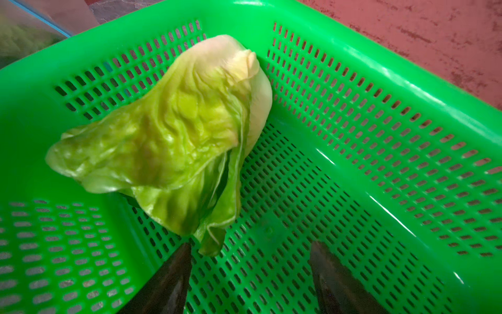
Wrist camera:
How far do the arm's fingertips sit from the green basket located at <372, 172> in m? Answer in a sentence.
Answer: Distance is 0.140 m.
